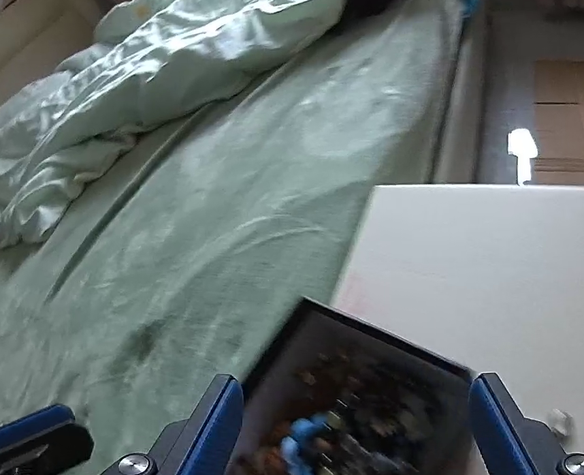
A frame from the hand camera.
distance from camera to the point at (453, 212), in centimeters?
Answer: 28.3 cm
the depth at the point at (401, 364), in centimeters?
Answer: 19.7 cm
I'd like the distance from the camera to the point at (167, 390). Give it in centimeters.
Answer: 30.9 cm
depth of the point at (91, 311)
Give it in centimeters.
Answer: 43.2 cm
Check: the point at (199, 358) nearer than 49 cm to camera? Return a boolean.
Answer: True
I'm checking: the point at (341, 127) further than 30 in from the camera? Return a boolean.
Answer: False
